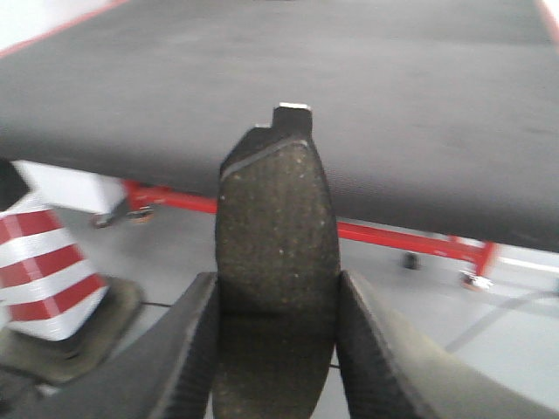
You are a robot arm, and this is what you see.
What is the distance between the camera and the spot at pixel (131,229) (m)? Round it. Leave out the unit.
1.8
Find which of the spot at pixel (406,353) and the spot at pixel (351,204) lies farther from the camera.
spot at pixel (351,204)
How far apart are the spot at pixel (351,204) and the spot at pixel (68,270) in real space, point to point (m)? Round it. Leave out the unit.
1.0
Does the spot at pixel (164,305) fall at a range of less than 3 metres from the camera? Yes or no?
Yes.
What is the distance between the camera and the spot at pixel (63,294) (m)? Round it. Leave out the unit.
1.3
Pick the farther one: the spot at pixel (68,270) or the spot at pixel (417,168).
spot at pixel (68,270)
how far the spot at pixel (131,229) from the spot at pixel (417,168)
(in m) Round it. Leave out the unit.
1.5
